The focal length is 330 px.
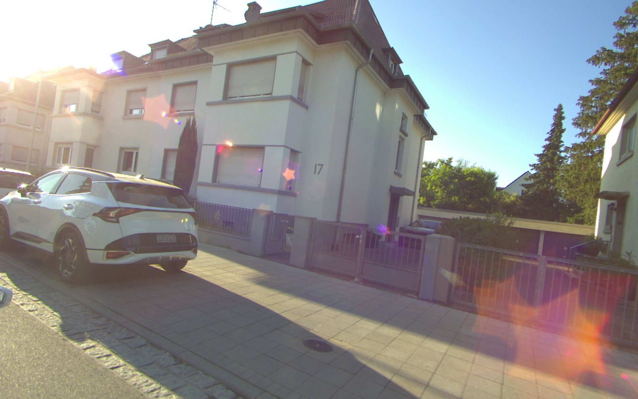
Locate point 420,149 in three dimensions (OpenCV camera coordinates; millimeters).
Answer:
(6280, -3566, 20584)

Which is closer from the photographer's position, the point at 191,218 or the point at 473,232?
the point at 191,218

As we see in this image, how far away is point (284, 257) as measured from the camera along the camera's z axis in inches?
351

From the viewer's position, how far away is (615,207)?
1396 cm

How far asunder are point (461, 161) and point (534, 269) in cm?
4236

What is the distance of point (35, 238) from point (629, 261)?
14.5 m

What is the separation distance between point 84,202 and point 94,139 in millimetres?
17533

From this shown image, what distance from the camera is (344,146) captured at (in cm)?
1193

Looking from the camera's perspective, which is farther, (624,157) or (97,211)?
(624,157)

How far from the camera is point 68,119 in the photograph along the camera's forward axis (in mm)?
19228

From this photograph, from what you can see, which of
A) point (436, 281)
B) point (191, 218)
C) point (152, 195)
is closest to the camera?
point (152, 195)

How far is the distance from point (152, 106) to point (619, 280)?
20.2 m

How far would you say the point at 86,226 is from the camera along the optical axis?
14.9 feet

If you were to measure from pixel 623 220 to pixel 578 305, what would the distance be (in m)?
7.83

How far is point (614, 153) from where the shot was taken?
14.3 m

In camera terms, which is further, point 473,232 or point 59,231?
point 473,232

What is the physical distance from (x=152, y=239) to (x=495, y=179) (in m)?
41.9

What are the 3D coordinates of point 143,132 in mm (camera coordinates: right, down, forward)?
(-9169, -3778, 16962)

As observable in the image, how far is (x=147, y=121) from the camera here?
55.2 ft

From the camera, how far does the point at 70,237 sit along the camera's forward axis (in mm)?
4607

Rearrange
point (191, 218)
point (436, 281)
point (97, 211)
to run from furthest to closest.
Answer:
point (436, 281) → point (191, 218) → point (97, 211)

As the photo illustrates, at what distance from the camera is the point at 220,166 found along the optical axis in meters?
12.6

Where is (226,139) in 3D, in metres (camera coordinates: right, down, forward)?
(-3.53, -2.50, 12.29)
